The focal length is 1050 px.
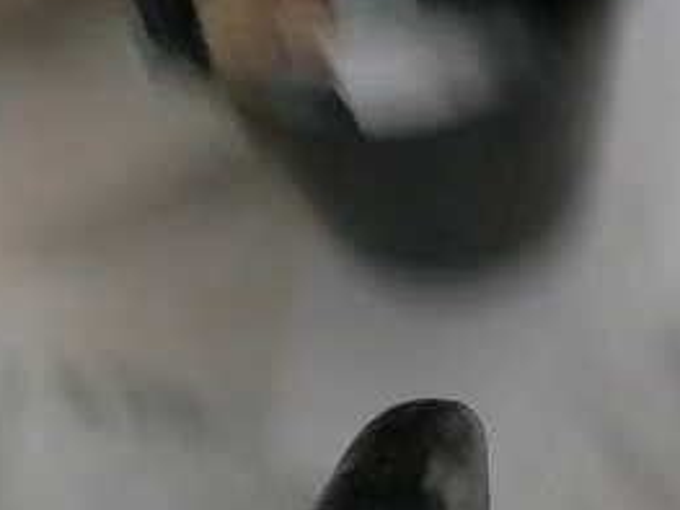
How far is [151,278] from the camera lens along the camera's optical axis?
853 millimetres

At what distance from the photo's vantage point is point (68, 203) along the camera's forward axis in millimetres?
895

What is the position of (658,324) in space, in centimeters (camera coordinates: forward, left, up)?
(70.9, -22.1, -4.8)

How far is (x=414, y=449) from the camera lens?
0.249ft

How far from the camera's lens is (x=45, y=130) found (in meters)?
0.928

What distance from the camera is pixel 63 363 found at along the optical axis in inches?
32.97

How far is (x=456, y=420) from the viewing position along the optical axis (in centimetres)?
8.5

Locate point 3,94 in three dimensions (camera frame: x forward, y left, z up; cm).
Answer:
(95.1, 28.0, 13.1)

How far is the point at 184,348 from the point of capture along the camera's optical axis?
82.2cm

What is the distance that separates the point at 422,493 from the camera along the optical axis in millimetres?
70

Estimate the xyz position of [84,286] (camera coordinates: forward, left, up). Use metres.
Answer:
(0.862, 0.199, -0.027)

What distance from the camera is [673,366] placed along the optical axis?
2.256 feet

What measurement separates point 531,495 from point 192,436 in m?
0.261
